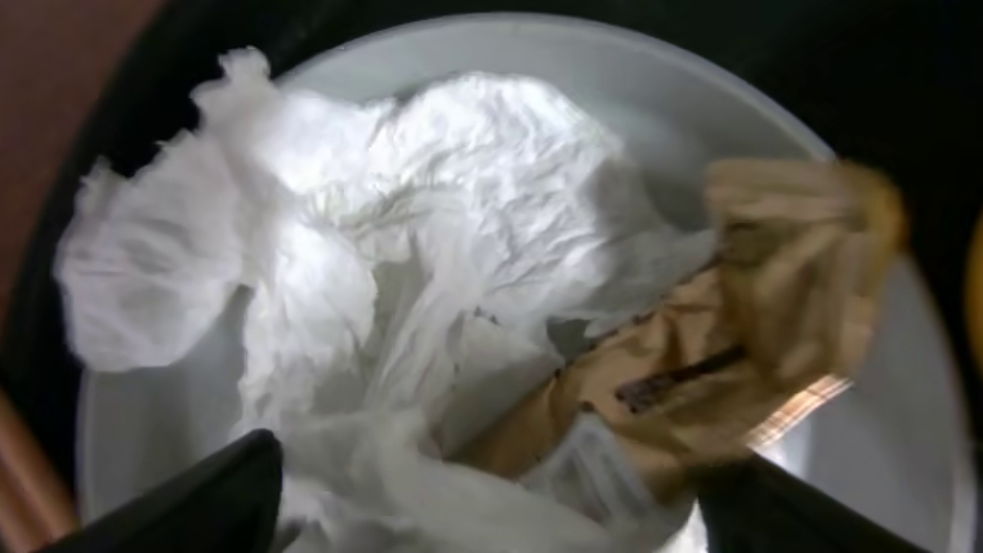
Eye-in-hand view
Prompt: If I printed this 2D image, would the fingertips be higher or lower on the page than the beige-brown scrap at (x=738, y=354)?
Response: Lower

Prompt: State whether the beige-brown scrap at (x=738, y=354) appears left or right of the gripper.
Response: Right

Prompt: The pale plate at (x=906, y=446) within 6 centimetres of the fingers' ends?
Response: No

